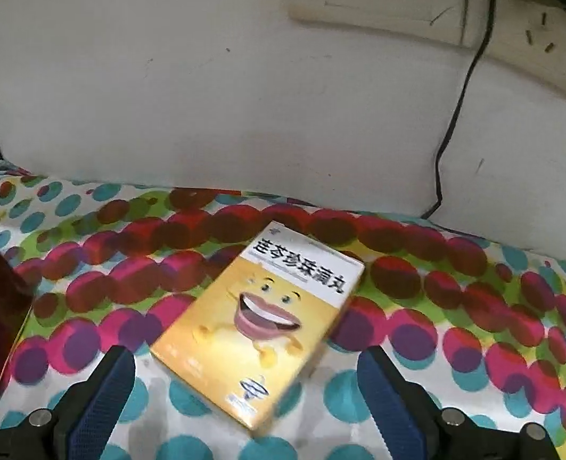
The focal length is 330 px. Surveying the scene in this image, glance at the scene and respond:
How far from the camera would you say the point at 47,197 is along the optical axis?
0.258 m

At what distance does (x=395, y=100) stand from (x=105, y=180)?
26.0cm

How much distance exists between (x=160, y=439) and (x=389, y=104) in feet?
0.731

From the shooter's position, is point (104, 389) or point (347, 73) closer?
point (104, 389)

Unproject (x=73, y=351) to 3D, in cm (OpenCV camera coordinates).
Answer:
(-11.8, 6.8, 15.1)

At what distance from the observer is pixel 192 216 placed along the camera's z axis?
24.0 centimetres

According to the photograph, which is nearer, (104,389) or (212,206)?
(104,389)

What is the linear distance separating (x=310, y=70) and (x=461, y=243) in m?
0.172

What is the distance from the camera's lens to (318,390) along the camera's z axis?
0.485 feet

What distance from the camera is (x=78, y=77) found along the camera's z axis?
207mm

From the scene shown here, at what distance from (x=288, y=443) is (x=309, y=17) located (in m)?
0.220

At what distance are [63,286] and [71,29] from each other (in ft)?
0.637

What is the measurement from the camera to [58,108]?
0.231 m

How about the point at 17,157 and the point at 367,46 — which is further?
the point at 17,157

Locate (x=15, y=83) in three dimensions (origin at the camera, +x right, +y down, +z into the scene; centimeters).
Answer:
(-24.5, -15.1, 21.4)

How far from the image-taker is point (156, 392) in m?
0.139

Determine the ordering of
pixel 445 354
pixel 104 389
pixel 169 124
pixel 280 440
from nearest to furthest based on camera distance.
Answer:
pixel 104 389
pixel 280 440
pixel 445 354
pixel 169 124

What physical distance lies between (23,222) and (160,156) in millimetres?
144

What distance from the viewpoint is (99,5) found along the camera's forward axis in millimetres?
163

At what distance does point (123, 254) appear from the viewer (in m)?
0.208

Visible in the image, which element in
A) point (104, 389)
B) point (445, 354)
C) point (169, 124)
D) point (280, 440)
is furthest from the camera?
point (169, 124)

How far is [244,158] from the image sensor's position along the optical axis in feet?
0.788

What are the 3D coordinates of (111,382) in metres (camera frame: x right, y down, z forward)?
(-0.050, 0.045, 0.081)
